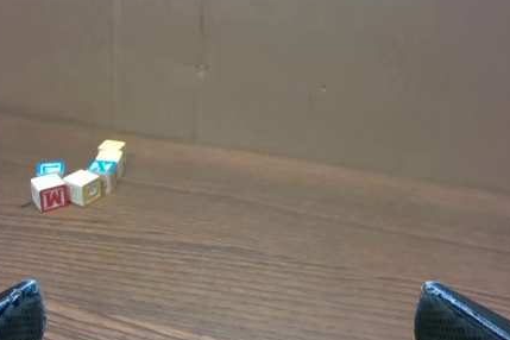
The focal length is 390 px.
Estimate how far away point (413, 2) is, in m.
0.510
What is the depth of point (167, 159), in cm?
58.6
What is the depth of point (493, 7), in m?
0.492
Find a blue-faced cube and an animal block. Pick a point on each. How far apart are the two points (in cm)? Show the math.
Blue-faced cube: at (49, 168), depth ≈ 46.6 cm
Animal block: at (49, 191), depth ≈ 43.2 cm
Difference across the image ≈ 3.1 cm
Depth difference = 46.6 − 43.2 = 3.4 cm
Straight-line distance = √(difference across the image² + depth difference²) = √(3.1² + 3.4²) = 4.6 cm
